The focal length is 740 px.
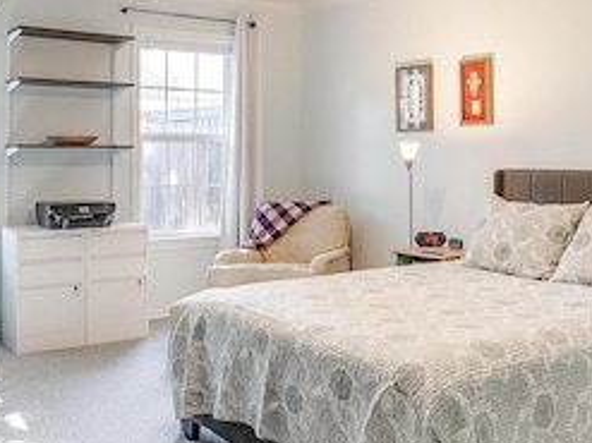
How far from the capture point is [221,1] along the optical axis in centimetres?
582

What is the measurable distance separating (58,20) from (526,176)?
339 cm

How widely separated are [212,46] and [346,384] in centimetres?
405

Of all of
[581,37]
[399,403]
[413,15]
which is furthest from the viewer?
[413,15]

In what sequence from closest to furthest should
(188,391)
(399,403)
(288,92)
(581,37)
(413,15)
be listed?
(399,403) → (188,391) → (581,37) → (413,15) → (288,92)

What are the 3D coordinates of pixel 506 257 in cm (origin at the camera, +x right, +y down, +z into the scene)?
(109, 18, 374)

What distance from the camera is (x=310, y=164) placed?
6.31 m

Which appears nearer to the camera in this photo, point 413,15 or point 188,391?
point 188,391

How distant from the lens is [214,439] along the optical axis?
3.39 meters

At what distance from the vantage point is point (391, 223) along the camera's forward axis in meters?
5.46

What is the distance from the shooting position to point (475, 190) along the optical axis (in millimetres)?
4812

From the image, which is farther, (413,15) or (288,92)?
(288,92)

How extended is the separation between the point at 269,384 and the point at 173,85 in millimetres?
3559

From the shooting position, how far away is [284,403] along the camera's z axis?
273 centimetres

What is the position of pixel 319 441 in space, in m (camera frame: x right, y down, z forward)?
(0.09, 0.74, 2.56)

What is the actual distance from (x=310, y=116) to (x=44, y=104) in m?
2.16

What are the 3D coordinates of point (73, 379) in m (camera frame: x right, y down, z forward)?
(-1.22, 0.86, 4.28)

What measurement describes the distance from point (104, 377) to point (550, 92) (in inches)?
121

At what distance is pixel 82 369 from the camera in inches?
176

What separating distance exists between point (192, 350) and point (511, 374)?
1.49 m

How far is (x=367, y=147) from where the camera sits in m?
5.66

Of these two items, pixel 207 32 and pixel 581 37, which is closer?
pixel 581 37

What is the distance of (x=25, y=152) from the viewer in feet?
17.1
